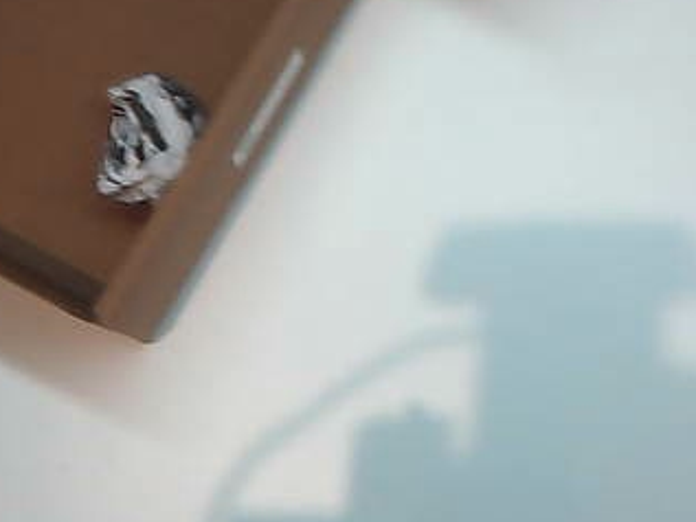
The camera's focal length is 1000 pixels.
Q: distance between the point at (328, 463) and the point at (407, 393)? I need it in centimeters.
3.7 cm
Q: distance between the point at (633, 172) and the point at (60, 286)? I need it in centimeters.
20.5 cm
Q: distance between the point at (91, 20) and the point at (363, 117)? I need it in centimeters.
10.6 cm
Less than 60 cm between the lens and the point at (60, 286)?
yes
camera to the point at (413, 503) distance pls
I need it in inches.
13.2 in
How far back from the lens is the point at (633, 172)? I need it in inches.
13.9 in
